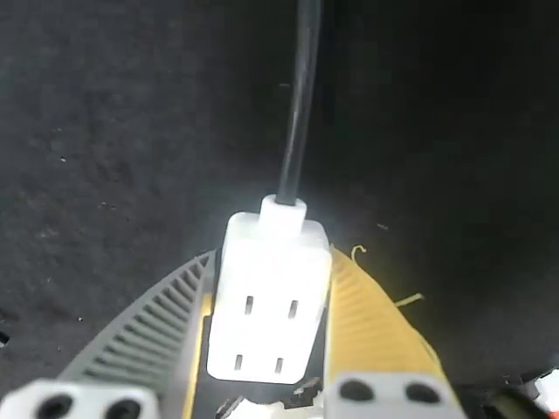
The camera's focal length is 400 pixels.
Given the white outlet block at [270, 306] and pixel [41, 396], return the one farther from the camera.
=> white outlet block at [270, 306]
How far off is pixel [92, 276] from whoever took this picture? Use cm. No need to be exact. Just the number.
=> 16
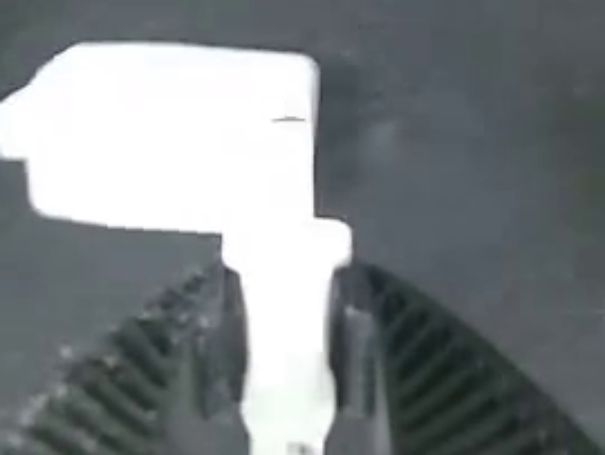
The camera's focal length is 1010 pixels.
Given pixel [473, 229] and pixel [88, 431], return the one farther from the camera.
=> pixel [473, 229]
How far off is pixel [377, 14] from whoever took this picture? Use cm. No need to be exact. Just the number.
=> 19
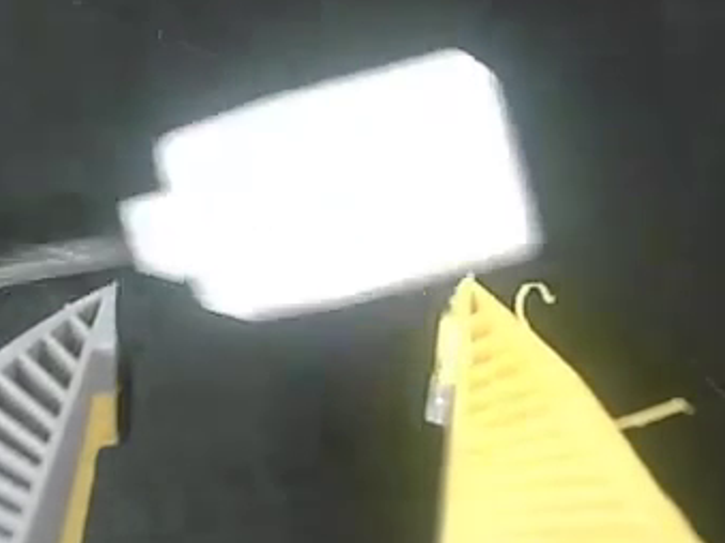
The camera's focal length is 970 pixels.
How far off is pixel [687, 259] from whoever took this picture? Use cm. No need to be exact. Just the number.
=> 18
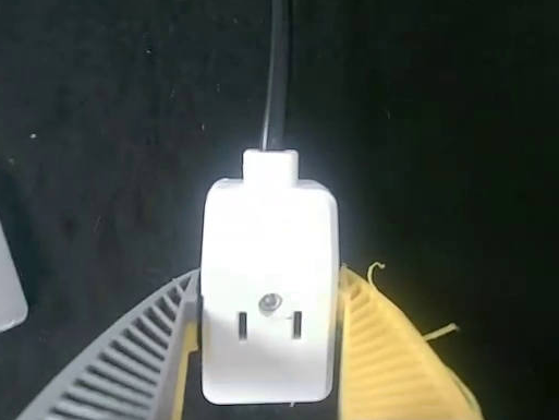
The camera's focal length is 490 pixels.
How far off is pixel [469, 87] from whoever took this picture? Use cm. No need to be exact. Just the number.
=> 14
